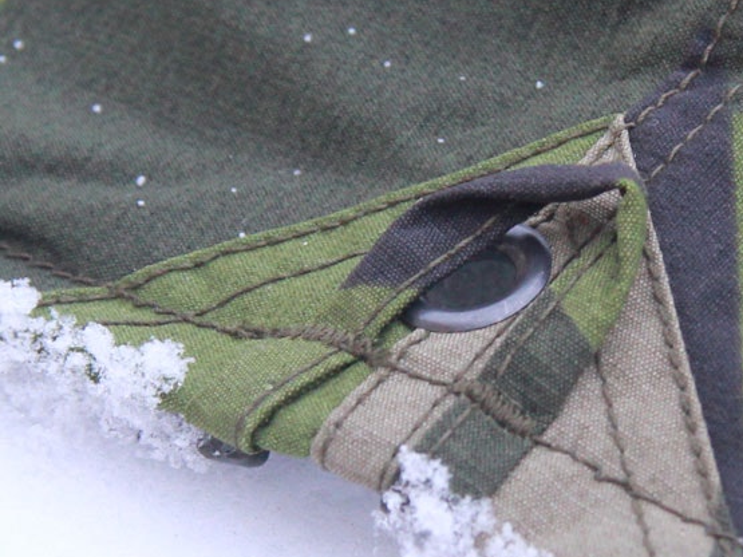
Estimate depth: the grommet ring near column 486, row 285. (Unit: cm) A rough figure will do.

Its depth is about 20 cm.

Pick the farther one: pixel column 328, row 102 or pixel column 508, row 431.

Pixel column 328, row 102 is further.

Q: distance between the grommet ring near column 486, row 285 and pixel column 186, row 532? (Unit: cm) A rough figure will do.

Roughly 5 cm in a straight line.

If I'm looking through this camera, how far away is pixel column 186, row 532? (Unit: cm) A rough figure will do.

19 cm, roughly.

